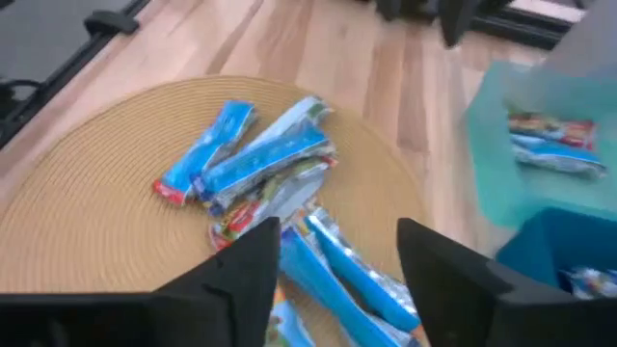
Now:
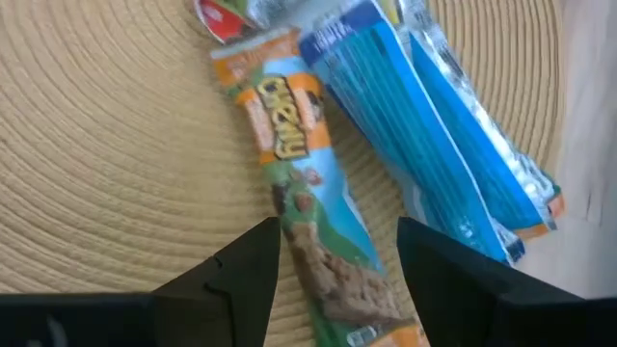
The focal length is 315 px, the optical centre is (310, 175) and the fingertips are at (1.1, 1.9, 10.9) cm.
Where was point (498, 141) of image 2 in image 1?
[374, 277]
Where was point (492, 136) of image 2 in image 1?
[370, 275]
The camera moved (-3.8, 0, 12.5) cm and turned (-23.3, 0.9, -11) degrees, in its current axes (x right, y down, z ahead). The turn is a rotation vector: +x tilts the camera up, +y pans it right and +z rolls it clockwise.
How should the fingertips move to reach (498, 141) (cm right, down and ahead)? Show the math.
Same point in image 1: (374, 277)
Lens distortion: small
With the camera's turn undone = (374, 277) rotated by (23.3, -0.9, 11) degrees = (358, 155)
Disparity in x = 358 - 498 = -140 px
Pixels from centre = 358 - 310 = 48 px
Depth = (focal length * move right - pixels from centre * move ahead) / disparity = (315 * (-3.8) - 48 * 12.5) / (-140) = (-1197 - 600) / (-140) = -1797 / (-140) = 12.8 cm
Right of the camera = (x - centre x) * depth / focal length = (498 - 310) * 12.8 / 315 = 7.6 cm
Down from the camera = (y - centre y) * depth / focal length = (141 - 175) * 12.8 / 315 = -1.4 cm
Offset = (right, down, depth) - fingertips = (7.6, -1.4, 12.8) - (1.1, 1.9, 10.9) = (6.5, -3.3, 1.9) cm
Would closing now pinch that exact spot? no
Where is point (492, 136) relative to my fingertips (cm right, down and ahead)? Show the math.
Same point in image 1: (370, 275)
Lens distortion: small
With the camera's turn undone = (370, 275) rotated by (23.3, -0.9, 11) degrees = (355, 153)
Disparity in x = 355 - 492 = -137 px
Pixels from centre = 355 - 310 = 45 px
Depth = (focal length * move right - pixels from centre * move ahead) / disparity = (315 * (-3.8) - 45 * 12.5) / (-137) = (-1197 - 562.5) / (-137) = -1759.5 / (-137) = 12.8 cm
Right of the camera = (x - centre x) * depth / focal length = (492 - 310) * 12.8 / 315 = 7.4 cm
Down from the camera = (y - centre y) * depth / focal length = (136 - 175) * 12.8 / 315 = -1.6 cm
Offset = (right, down, depth) - fingertips = (7.4, -1.6, 12.8) - (1.1, 1.9, 10.9) = (6.3, -3.5, 1.9) cm
Would closing now pinch that exact spot? no
